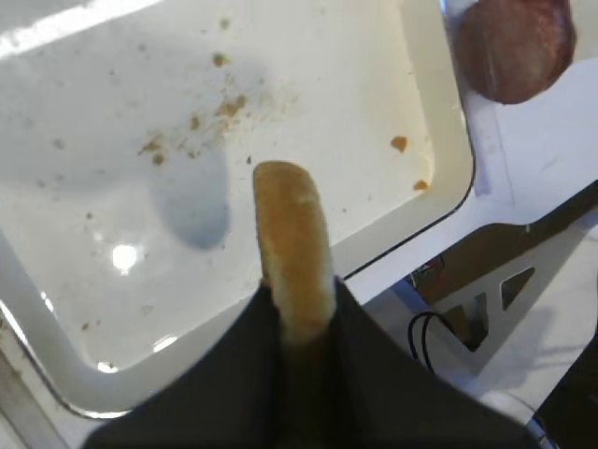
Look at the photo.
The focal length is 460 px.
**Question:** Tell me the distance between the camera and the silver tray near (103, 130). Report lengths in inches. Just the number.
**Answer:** 8.3

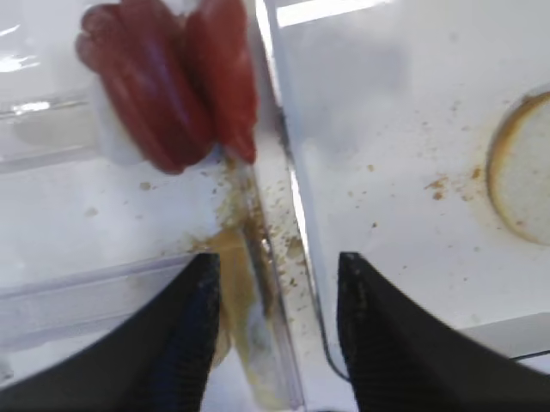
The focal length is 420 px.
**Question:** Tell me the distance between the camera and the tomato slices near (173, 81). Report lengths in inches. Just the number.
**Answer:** 6.8

